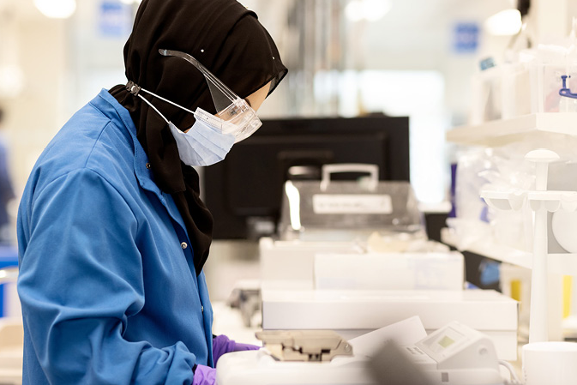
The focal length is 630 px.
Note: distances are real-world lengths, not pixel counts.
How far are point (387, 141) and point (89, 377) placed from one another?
5.37 ft

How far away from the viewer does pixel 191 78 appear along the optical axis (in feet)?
3.78

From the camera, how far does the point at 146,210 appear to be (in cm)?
107

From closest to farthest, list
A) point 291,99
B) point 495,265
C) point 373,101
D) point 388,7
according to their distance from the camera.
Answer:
point 495,265
point 291,99
point 388,7
point 373,101

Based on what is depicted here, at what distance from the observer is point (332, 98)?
4.46 meters

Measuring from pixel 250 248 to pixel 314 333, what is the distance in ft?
5.70

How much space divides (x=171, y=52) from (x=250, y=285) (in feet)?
3.60

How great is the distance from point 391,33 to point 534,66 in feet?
28.5

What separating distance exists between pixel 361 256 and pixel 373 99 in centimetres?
946

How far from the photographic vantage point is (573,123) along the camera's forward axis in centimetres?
123

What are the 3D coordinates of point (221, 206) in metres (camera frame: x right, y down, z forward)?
(-0.25, 0.05, 2.35)

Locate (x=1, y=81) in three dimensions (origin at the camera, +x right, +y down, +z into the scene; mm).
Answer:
(-2886, -1120, 6342)

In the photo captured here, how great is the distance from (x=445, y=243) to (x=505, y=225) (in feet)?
3.27

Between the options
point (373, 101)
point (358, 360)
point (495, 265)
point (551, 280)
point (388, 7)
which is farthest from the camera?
point (373, 101)

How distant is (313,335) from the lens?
0.96 m

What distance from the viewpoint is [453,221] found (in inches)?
70.3

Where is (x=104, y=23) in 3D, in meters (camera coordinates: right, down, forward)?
(-1.86, -1.71, 6.39)

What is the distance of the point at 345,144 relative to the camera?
2.33 metres

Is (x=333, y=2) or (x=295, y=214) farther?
(x=333, y=2)

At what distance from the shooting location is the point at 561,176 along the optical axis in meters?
1.21

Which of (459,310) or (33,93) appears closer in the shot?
(459,310)

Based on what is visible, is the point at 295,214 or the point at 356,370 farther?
the point at 295,214

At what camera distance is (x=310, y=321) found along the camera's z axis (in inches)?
47.5
